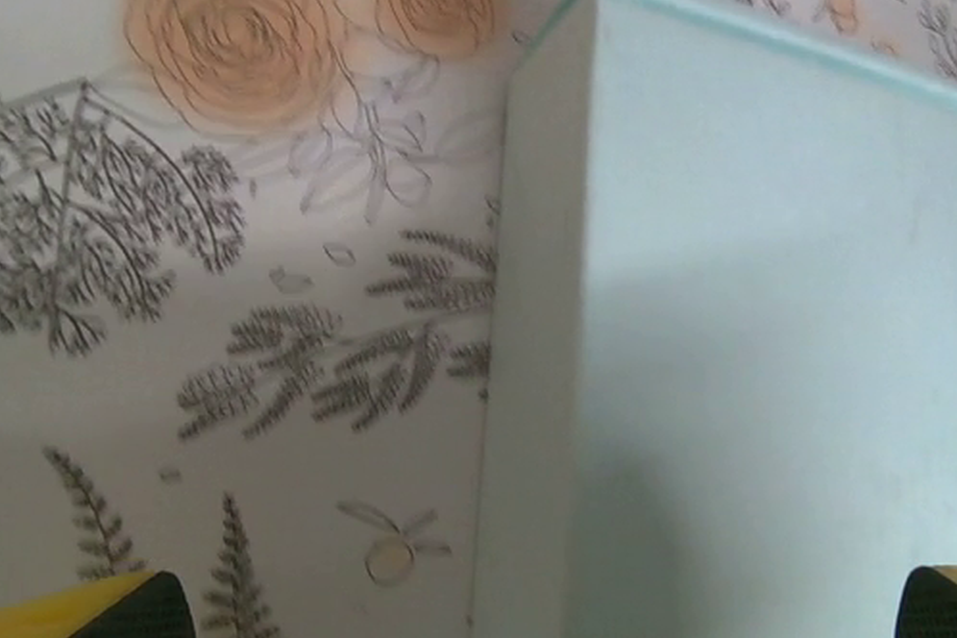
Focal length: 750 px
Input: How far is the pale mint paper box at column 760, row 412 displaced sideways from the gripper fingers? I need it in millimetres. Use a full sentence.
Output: Laterally, the pale mint paper box at column 760, row 412 lies away from the gripper tips by 36 mm to the right.
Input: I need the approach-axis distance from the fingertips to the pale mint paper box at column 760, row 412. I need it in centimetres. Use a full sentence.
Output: Ignoring sideways offset, the pale mint paper box at column 760, row 412 is ahead of the fingertips along the tool axis by 3.5 cm.
